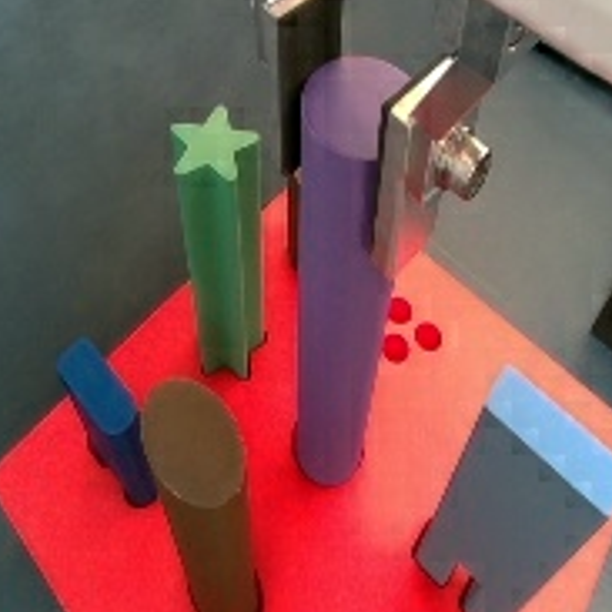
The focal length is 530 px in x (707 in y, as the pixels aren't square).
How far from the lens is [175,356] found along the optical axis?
10.87 inches

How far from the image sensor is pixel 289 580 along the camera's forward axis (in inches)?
8.88

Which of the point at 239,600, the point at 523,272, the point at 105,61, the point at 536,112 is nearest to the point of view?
the point at 239,600

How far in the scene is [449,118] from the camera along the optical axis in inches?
4.24

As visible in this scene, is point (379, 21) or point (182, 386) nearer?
point (182, 386)

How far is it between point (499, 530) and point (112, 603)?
0.16 m

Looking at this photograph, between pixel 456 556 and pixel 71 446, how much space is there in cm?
17.7

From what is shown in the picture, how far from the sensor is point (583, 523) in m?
0.15

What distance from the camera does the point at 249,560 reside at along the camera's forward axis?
0.587ft

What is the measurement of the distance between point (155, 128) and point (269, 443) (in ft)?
0.57

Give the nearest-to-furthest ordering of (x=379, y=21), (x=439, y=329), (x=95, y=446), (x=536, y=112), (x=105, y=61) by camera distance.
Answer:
(x=95, y=446), (x=439, y=329), (x=105, y=61), (x=379, y=21), (x=536, y=112)

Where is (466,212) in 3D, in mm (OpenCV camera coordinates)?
(127, -55, 410)

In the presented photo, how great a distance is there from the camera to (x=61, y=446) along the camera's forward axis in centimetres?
24.9

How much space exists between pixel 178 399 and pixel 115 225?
7.74 inches

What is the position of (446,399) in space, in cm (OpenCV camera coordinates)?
(7.3, 3.6, 27.0)

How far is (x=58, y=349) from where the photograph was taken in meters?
0.30

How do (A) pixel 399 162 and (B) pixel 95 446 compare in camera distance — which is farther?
(B) pixel 95 446

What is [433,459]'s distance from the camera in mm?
254

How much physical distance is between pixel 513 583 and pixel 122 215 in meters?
0.26

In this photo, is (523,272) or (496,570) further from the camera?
(523,272)

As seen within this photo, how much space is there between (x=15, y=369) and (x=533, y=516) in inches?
10.37

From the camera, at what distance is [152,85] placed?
0.33m

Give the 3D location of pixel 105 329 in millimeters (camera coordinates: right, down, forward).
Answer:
(-121, 11, 317)
